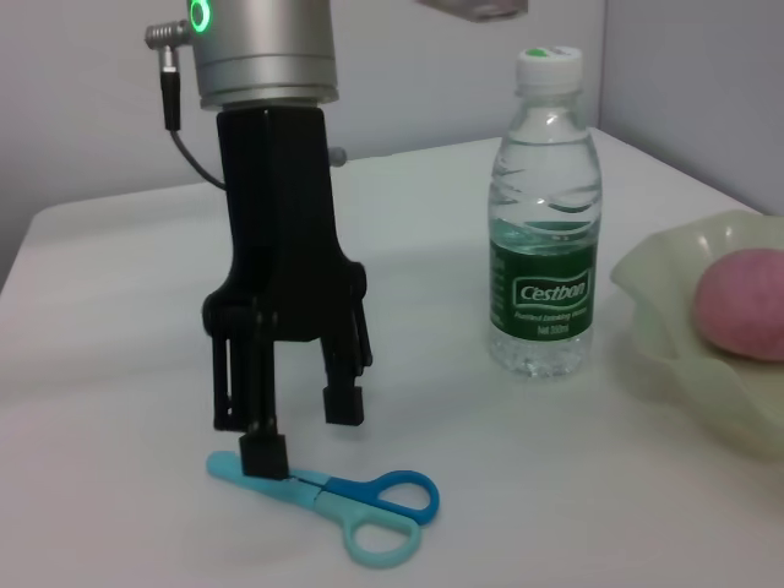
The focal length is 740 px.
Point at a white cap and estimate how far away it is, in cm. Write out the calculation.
Position in the image: (548, 70)
Endpoints: (517, 71), (582, 71)
Apparent size = 582 - 517 = 65 px
Real size ~ 3.1 cm
Distance from the camera = focal length * real size / apparent size = 740 * 3.1 / 65 = 35.3 cm
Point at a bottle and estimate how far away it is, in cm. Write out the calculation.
Position in the image: (545, 189)
Endpoints: (545, 48), (545, 376)
Apparent size = 376 - 48 = 328 px
Real size ~ 17.6 cm
Distance from the camera = focal length * real size / apparent size = 740 * 17.6 / 328 = 39.7 cm
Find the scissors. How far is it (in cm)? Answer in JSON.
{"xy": [349, 502], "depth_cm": 34.5}
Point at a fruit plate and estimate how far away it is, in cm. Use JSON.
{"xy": [733, 392], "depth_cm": 33.1}
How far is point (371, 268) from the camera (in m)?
0.566
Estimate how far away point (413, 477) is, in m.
0.358
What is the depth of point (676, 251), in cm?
45.5
